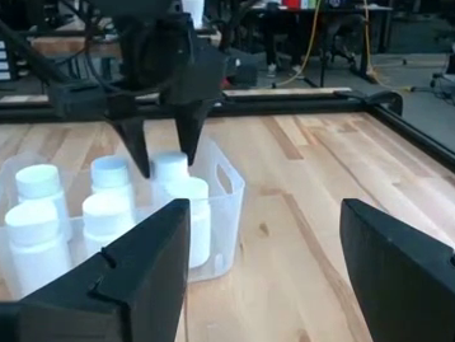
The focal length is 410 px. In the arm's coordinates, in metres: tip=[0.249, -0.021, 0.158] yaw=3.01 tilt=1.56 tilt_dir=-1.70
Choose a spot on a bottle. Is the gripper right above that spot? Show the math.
Bottle: pixel (38, 247)
Where the gripper would land: below the image
Offset right in the image ≈ -0.149 m
Offset up in the image ≈ 0.145 m
Image right, in the arm's axes = (cos(yaw), sin(yaw)) = (cos(3.01), sin(3.01)) = (-0.991, 0.131)
Image up, in the arm's axes = (-sin(yaw), cos(yaw)) = (-0.131, -0.991)
Move = offset right × image right + offset up × image up = -0.149 × (-0.991, 0.131) + 0.145 × (-0.131, -0.991) = (0.129, -0.163) m
New position = tip + move = (0.249, -0.021) + (0.129, -0.163) = (0.378, -0.184) m
Length of the move = √(0.129² + (-0.163)²) = 0.208 m
Lined up (within 0.02 m)? 0.208 ≥ 0.02, so no
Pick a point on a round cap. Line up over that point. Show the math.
Round cap: pixel (38, 183)
Where the gripper would land: below the image
Offset right in the image ≈ -0.152 m
Offset up in the image ≈ 0.168 m
Image right, in the arm's axes = (cos(yaw), sin(yaw)) = (cos(3.01), sin(3.01)) = (-0.991, 0.131)
Image up, in the arm's axes = (-sin(yaw), cos(yaw)) = (-0.131, -0.991)
Move = offset right × image right + offset up × image up = -0.152 × (-0.991, 0.131) + 0.168 × (-0.131, -0.991) = (0.129, -0.186) m
New position = tip + move = (0.249, -0.021) + (0.129, -0.186) = (0.378, -0.207) m
Length of the move = √(0.129² + (-0.186)²) = 0.226 m
Lined up to begin with (within 0.02 m)? 0.226 ≥ 0.02, so no
